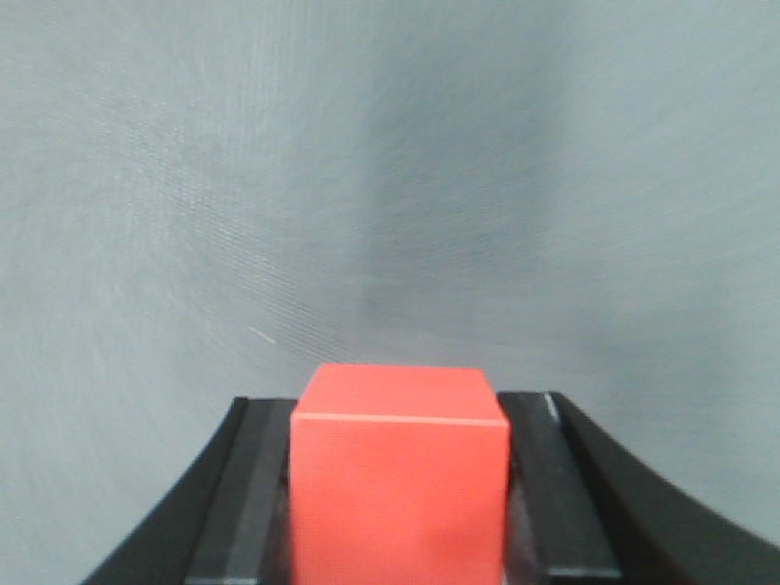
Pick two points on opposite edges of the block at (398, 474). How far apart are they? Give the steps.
True size ≈ 3.5 cm
Endpoints: (289, 474), (508, 474)
Size in the image = 508 - 289 = 219 px
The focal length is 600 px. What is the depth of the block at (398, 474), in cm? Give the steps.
Depth = focal length * true size / size in the image = 600 * 3.5 / 219 = 9.6 cm
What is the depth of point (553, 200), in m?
0.192
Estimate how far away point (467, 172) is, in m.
0.193
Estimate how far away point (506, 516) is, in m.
0.099
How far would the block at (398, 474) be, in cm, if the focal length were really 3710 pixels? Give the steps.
Depth = focal length * true size / size in the image = 3710 * 3.5 / 219 = 59.3 cm
